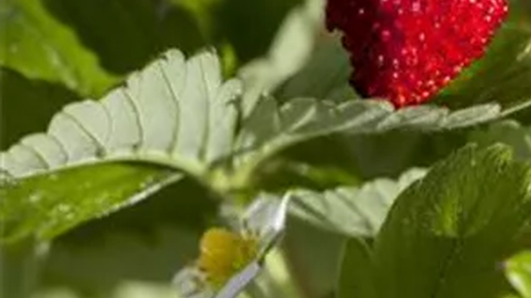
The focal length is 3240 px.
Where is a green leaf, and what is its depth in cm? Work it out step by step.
Pixel: (342, 120)
Edge pixels: (240, 131), (500, 109)
Apparent span = √((500 - 240)² + (131 - 109)²) = 261 px
Actual span ≈ 1.9 cm
Distance from the camera = focal length × actual span / apparent span = 3240 × 1.9 / 261 = 23.6 cm
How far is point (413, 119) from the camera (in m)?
0.224
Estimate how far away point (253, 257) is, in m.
0.238
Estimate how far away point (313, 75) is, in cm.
24.7
